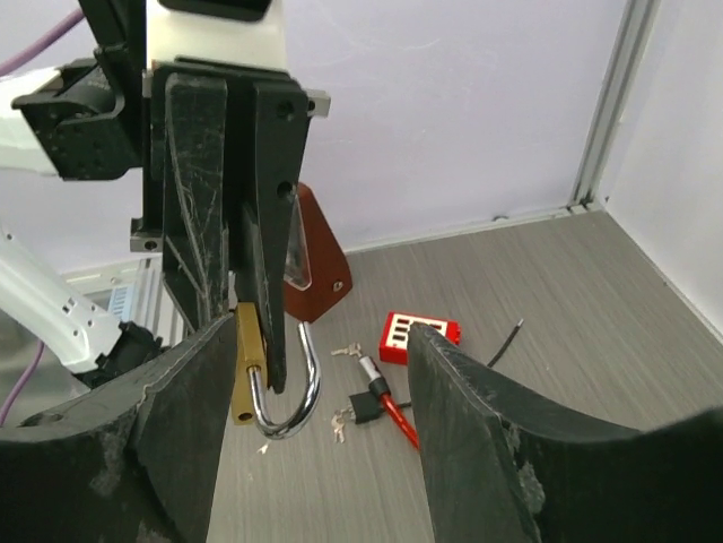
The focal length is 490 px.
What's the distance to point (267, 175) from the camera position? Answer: Around 0.196 meters.
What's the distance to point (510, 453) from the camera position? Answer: Around 0.066 meters.
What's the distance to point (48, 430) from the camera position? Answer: Around 0.061 meters.
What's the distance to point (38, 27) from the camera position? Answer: Around 0.577 meters.
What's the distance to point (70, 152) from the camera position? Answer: Around 0.289 meters.
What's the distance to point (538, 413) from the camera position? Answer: Around 0.079 meters.
